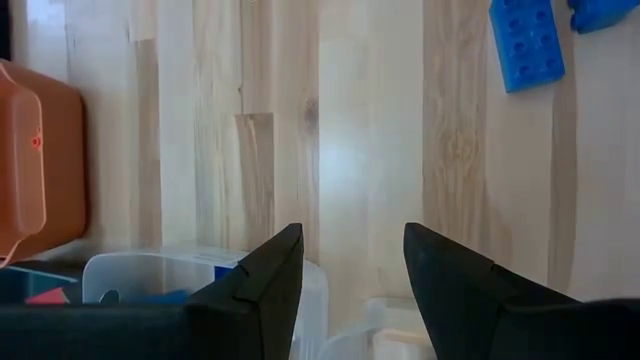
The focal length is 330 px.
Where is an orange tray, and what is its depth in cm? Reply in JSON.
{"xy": [32, 149], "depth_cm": 39.1}
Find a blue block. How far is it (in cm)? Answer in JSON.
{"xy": [527, 44], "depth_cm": 21.8}
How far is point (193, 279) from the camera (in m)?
0.331
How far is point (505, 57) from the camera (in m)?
0.225
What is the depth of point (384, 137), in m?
0.271
